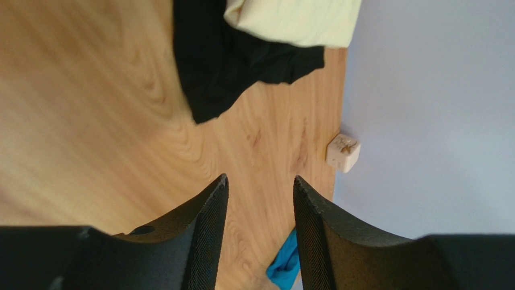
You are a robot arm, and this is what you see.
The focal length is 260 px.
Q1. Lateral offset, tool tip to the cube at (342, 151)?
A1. 17.2 cm to the right

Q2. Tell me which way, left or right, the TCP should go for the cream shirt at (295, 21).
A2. right

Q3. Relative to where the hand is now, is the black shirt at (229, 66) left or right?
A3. left

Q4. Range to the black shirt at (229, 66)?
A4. about 23.3 cm

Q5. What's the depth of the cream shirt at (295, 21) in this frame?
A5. about 22.7 cm

